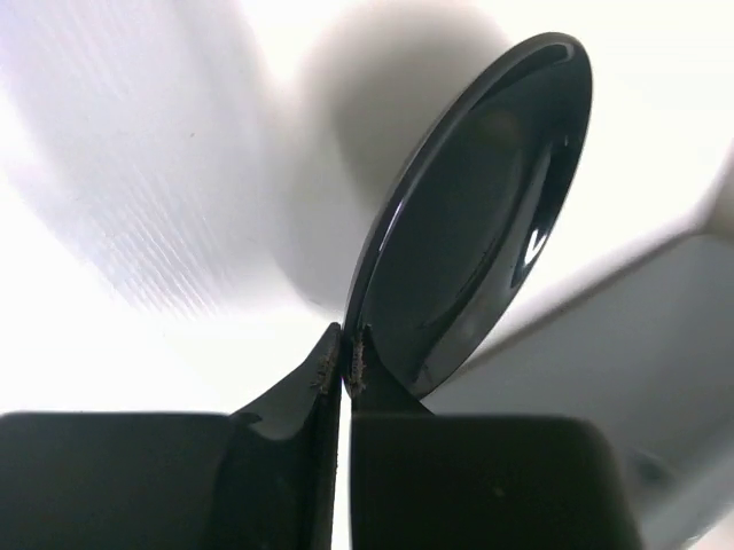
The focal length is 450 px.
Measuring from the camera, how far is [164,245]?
17.8cm

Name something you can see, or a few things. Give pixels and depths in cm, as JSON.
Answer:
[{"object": "plastic bin", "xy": [625, 344], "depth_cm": 30.4}, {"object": "black plate", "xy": [483, 219], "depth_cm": 19.9}]

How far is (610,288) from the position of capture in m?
0.358

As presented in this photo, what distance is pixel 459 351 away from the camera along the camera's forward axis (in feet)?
0.774

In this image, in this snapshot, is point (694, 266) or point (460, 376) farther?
point (694, 266)

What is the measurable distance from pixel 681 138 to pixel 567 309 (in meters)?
0.143

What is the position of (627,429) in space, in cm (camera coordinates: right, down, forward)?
(14.8, 8.5, 25.3)

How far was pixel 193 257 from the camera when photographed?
0.186 meters

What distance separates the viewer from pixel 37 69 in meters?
0.130

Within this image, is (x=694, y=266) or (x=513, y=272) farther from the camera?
(x=694, y=266)

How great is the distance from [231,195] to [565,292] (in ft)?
0.908

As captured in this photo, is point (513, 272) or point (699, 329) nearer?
point (513, 272)

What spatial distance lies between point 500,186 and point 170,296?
150mm

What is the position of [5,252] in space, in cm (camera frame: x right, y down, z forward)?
(-12.4, -0.9, 15.2)

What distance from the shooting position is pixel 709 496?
21.8cm

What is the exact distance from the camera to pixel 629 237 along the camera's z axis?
1.157 feet

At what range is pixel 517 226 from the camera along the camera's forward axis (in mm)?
220

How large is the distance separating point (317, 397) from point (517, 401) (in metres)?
0.238
